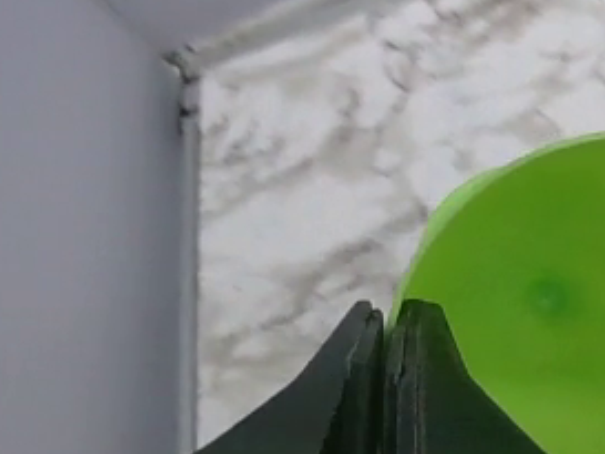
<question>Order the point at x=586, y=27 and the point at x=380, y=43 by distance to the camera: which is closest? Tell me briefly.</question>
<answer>The closer one is the point at x=586, y=27.</answer>
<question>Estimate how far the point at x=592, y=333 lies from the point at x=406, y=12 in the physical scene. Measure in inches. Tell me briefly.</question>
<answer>approx 17.2 inches</answer>
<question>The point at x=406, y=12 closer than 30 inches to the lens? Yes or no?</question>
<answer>Yes.</answer>
